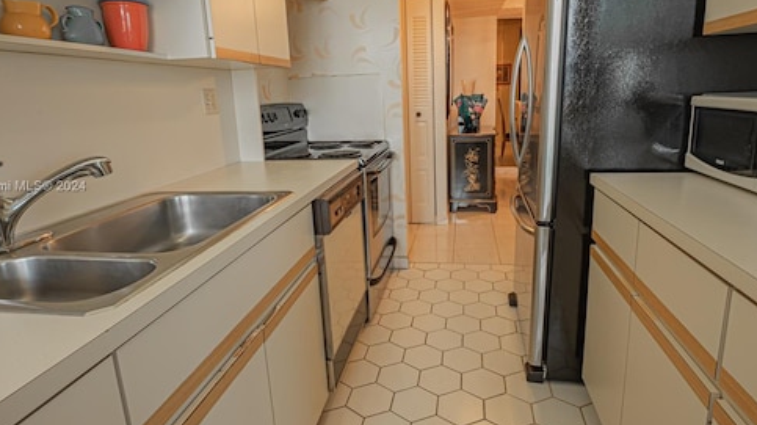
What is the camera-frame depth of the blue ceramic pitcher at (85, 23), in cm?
117.2
